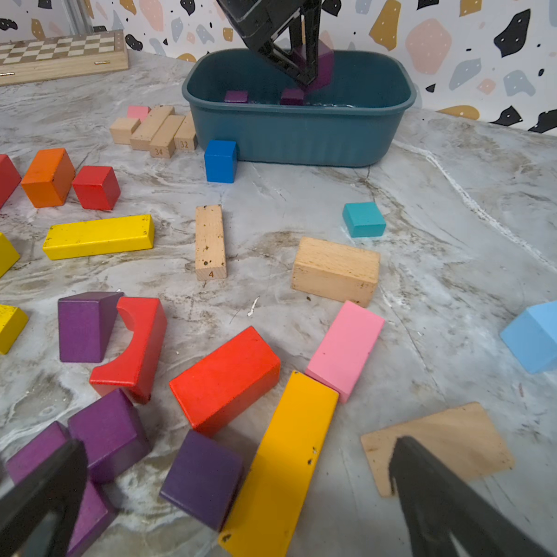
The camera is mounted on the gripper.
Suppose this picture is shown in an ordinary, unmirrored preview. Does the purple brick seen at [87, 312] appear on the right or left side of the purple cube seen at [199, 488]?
Left.
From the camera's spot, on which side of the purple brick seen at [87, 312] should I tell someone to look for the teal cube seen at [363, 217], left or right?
Right.
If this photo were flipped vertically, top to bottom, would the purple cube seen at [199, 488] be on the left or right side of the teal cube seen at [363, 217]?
Left.
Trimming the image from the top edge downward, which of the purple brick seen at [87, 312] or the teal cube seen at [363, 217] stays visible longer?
The purple brick.
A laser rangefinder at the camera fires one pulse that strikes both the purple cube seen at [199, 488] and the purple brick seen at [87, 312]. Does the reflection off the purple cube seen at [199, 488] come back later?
No.
